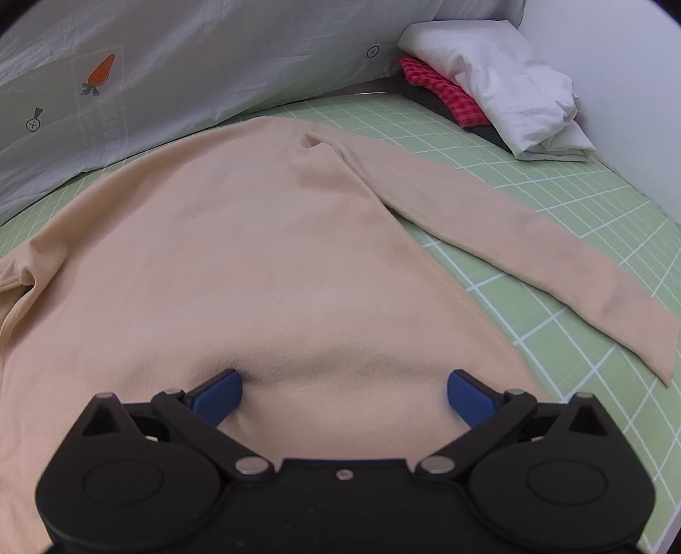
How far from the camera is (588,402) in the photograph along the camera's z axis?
0.224 feet

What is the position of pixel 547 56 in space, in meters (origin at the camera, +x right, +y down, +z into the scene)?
(0.385, -0.462, 0.388)

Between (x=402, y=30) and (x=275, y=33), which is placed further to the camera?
(x=402, y=30)

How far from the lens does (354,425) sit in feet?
0.45

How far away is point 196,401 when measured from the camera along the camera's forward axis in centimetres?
9.0

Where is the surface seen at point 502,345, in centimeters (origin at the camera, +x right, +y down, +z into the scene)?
(8.4, 2.8, 15.7)

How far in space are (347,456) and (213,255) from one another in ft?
0.51

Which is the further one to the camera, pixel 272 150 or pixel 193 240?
pixel 272 150

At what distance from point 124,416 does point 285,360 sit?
0.10 meters

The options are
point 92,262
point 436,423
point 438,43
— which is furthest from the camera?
point 438,43

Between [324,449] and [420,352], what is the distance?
7.0cm

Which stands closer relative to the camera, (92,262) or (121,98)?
(92,262)

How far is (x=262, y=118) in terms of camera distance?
37.3 centimetres

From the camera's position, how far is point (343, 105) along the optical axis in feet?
1.47

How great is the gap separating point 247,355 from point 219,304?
0.04 meters

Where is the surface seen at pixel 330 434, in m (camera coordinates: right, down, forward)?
(-0.008, 0.062, 0.132)

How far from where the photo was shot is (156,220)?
0.23 m

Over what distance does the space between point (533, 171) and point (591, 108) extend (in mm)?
281

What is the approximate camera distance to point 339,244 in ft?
0.71

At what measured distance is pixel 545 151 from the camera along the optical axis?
35.1 cm

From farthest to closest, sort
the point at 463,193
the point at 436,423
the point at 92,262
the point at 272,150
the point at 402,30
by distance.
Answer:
1. the point at 402,30
2. the point at 272,150
3. the point at 463,193
4. the point at 92,262
5. the point at 436,423

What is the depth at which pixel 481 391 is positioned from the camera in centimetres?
10.0
